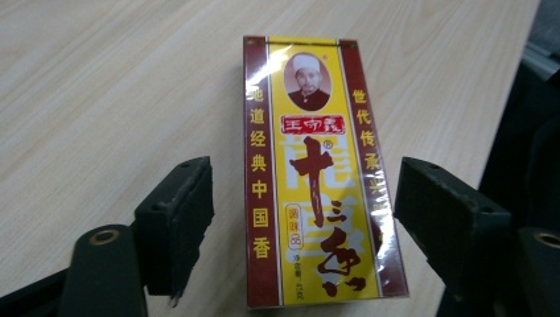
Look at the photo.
Prompt: open gripper how much for the box?
Response: 5.8 centimeters

